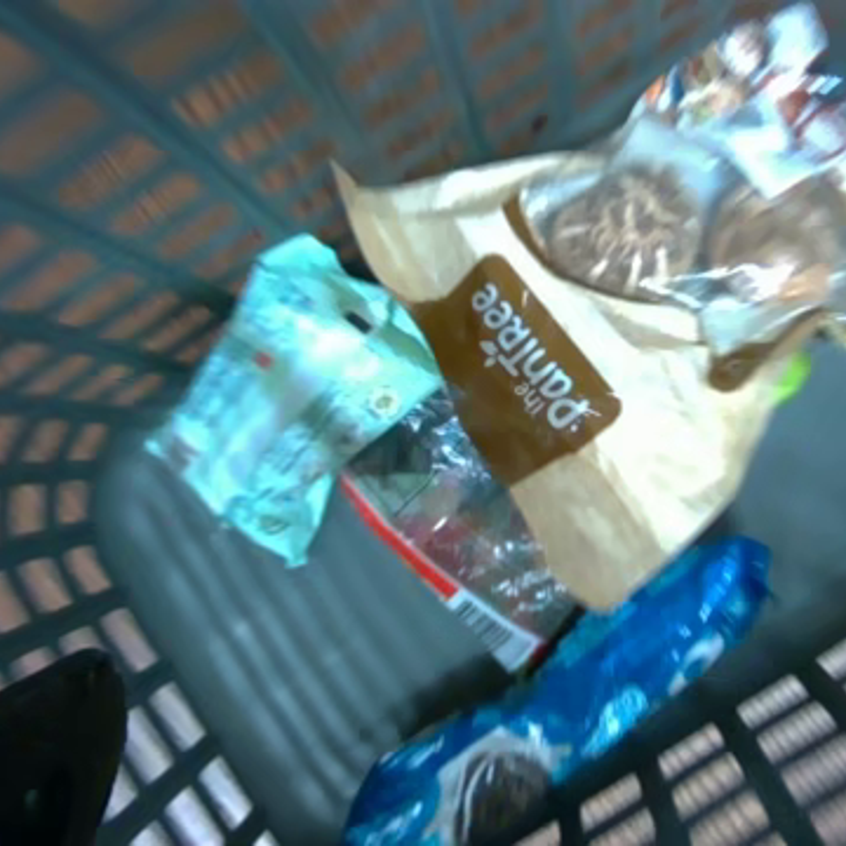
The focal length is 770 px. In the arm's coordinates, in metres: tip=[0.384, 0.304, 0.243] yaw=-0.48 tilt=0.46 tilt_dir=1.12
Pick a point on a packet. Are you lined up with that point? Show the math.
Packet: pixel (318, 372)
Going straight down, the gripper lands at: (516, 523)
Gap right in the image ≈ -0.072 m
Gap up in the image ≈ 0.054 m
Image right, in the arm's axes = (cos(yaw), sin(yaw)) = (cos(-0.48), sin(-0.48)) = (0.887, -0.462)
Image up, in the arm's axes = (-sin(yaw), cos(yaw)) = (0.462, 0.887)
Move = gap right · image right + gap up · image up = -0.072 · (0.887, -0.462) + 0.054 · (0.462, 0.887) = (-0.039, 0.081) m
Target = tip + move = (0.384, 0.304) + (-0.039, 0.081) = (0.345, 0.385) m
Length of the move = √((-0.039)² + 0.081²) = 0.090 m
Lined up (within 0.02 m)? 0.090 ≥ 0.02, so no
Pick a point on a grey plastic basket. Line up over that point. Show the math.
Grey plastic basket: pixel (43, 160)
Going straight down, the gripper lands at: (516, 523)
Gap right in the image ≈ -0.108 m
Gap up in the image ≈ 0.093 m
Image right, in the arm's axes = (cos(yaw), sin(yaw)) = (cos(-0.48), sin(-0.48)) = (0.887, -0.462)
Image up, in the arm's axes = (-sin(yaw), cos(yaw)) = (0.462, 0.887)
Move = gap right · image right + gap up · image up = -0.108 · (0.887, -0.462) + 0.093 · (0.462, 0.887) = (-0.053, 0.132) m
Target = tip + move = (0.384, 0.304) + (-0.053, 0.132) = (0.331, 0.436) m
Length of the move = √((-0.053)² + 0.132²) = 0.142 m
Lined up before the move (within 0.02 m)? 0.142 ≥ 0.02, so no
